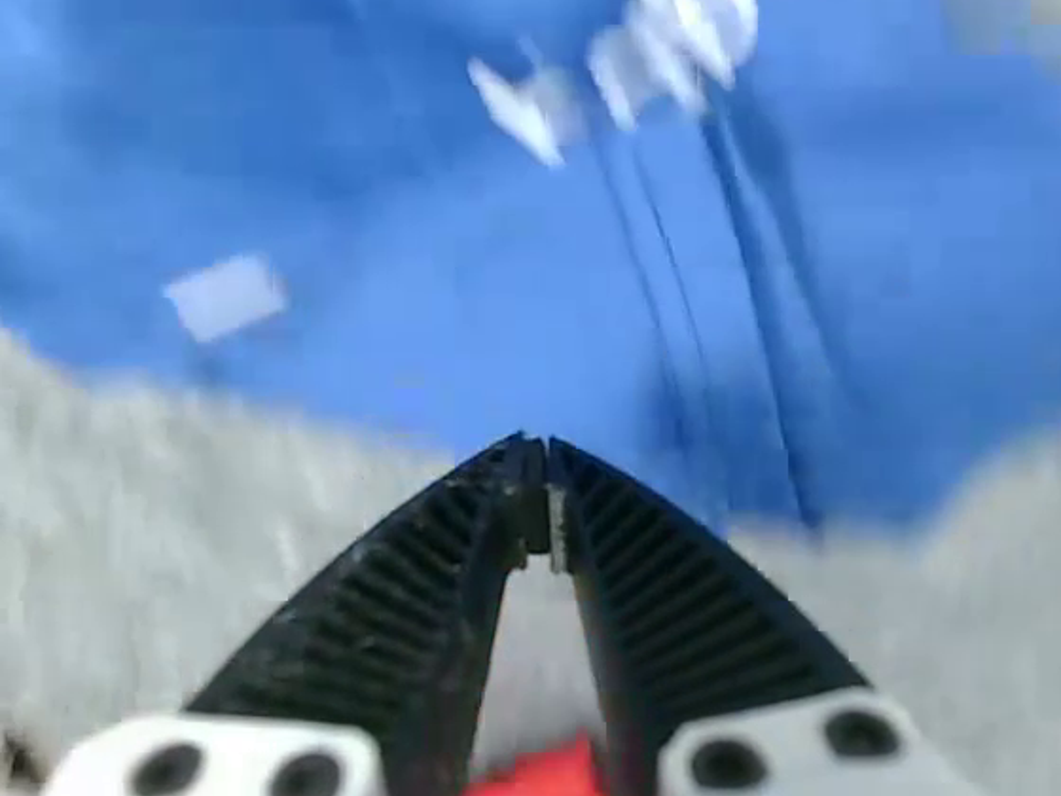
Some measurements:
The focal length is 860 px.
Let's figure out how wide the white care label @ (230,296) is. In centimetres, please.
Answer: 1.3cm.
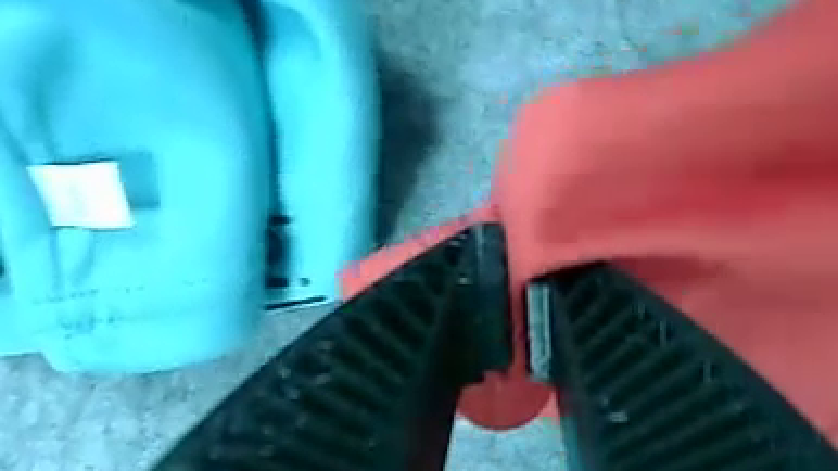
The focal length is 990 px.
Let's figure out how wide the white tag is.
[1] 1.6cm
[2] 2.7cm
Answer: [1] 1.6cm
